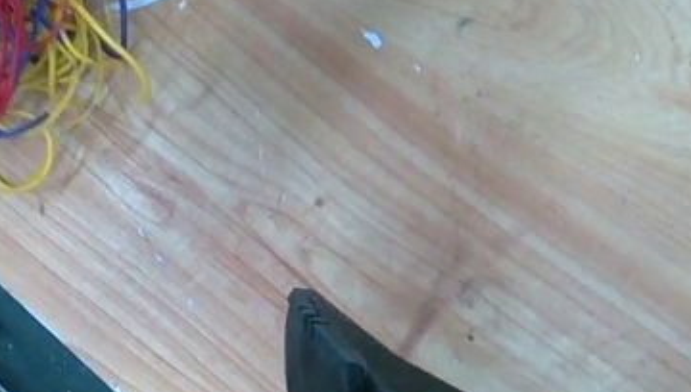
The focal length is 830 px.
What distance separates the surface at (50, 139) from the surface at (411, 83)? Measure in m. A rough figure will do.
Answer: 0.12 m
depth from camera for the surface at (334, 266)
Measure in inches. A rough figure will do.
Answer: 10 in
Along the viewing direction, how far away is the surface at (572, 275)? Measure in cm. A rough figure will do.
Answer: 24 cm
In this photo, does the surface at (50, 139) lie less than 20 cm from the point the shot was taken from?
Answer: No
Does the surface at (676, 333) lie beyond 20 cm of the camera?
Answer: Yes
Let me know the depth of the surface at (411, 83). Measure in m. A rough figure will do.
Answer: 0.25 m
